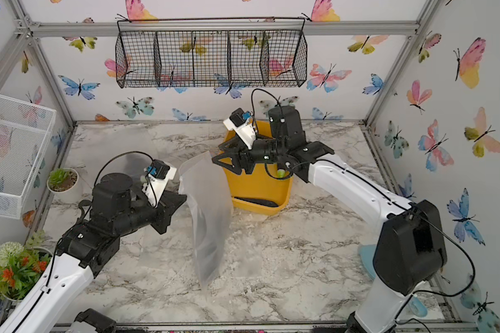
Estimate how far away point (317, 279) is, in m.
0.857
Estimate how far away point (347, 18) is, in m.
0.953
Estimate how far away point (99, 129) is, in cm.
121.8
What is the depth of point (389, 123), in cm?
115.6
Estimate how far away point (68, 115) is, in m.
1.216
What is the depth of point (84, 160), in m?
1.120
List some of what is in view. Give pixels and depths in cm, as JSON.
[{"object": "eggplant in tray front", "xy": [263, 203], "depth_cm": 96.1}, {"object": "small white potted succulent", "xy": [61, 182], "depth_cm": 94.7}]
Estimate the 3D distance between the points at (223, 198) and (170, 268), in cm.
24.6
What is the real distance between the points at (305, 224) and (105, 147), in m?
0.755
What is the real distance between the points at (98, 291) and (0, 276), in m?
0.248
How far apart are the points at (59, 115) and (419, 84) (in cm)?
125.0
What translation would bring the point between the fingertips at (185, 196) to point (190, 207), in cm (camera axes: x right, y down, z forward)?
1.1, 2.5, 0.1
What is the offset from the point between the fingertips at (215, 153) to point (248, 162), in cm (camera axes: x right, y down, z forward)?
7.5, 2.2, -7.4
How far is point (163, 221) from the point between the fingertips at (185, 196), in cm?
11.0
